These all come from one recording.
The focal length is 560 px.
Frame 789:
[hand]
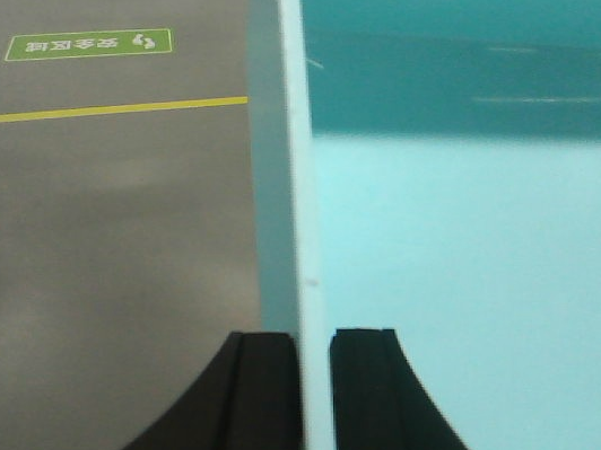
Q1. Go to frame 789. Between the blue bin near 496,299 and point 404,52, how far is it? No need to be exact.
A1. around 11 cm

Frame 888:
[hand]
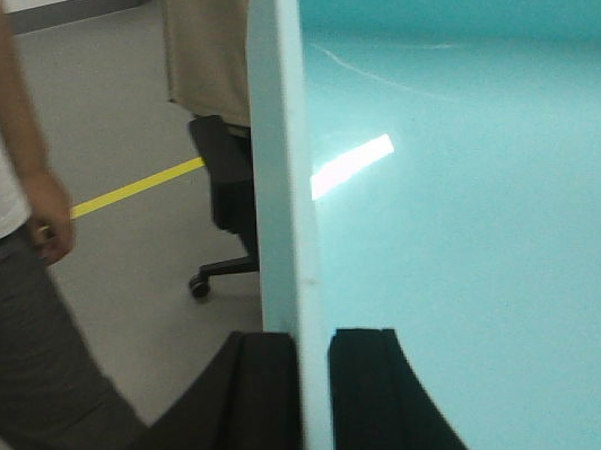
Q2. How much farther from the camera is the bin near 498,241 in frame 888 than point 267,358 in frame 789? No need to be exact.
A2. 11 cm

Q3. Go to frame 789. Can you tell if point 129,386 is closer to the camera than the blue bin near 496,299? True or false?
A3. false

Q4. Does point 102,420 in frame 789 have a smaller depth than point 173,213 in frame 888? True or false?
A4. true

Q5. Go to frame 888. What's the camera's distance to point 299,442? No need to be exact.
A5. around 9 cm

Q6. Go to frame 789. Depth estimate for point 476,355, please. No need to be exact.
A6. around 18 cm

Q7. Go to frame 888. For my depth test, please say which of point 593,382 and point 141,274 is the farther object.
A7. point 141,274

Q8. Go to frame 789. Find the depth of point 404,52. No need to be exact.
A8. around 24 cm

